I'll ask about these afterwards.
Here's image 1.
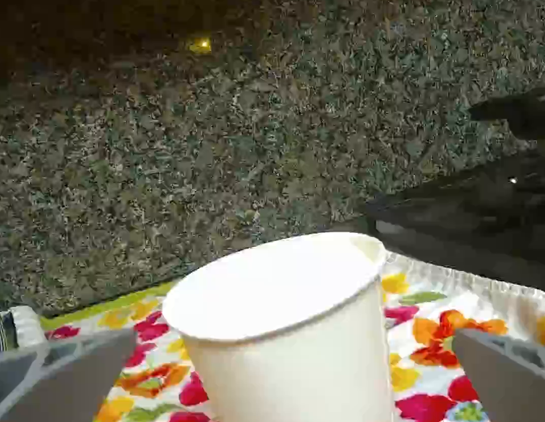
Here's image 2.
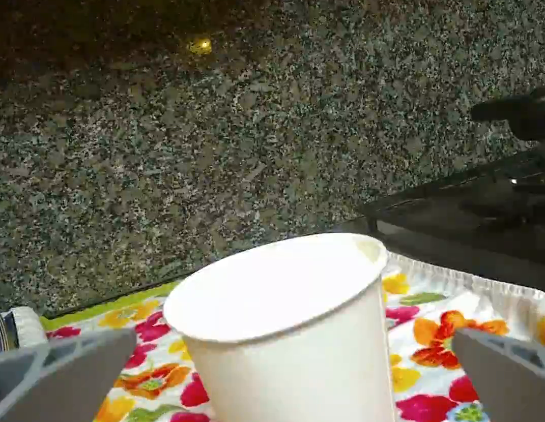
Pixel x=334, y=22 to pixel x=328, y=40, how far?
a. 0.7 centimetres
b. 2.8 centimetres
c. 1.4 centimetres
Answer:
b
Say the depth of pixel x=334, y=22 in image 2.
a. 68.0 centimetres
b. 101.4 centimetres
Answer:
a
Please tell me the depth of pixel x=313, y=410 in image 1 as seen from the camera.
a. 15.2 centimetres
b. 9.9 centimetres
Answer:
a
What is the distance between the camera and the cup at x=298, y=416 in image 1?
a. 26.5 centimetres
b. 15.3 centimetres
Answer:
b
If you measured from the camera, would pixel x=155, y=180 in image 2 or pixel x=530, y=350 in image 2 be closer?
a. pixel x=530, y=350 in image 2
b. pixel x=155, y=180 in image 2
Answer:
a
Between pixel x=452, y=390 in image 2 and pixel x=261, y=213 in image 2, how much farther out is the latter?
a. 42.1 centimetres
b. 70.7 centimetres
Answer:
a
